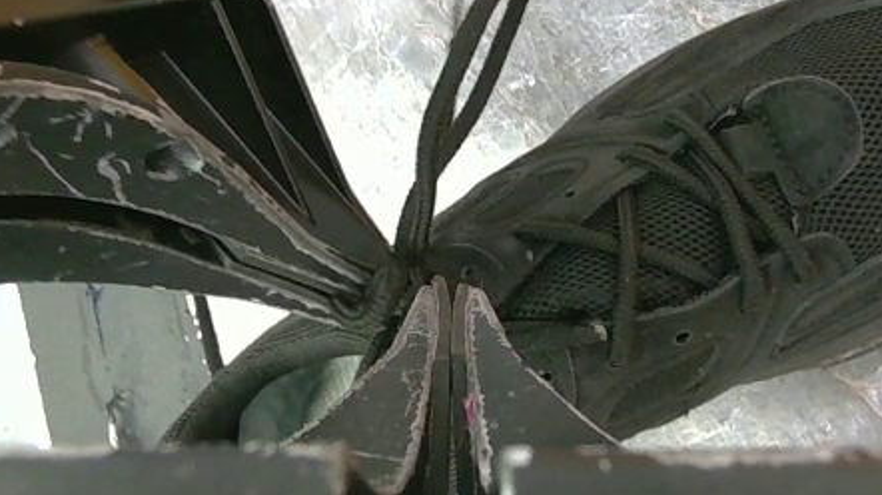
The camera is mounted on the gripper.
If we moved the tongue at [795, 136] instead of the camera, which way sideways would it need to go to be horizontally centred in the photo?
left
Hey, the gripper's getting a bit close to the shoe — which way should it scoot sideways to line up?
right
